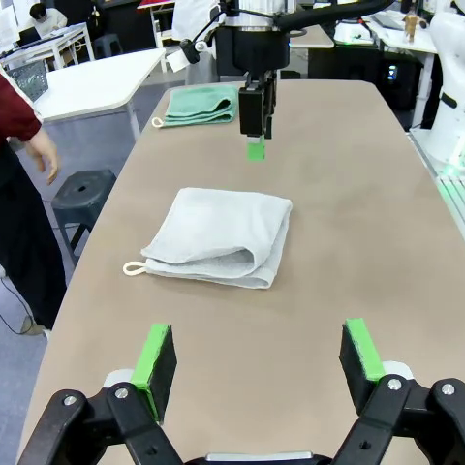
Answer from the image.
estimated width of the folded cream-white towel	19 cm
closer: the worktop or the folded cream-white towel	The worktop
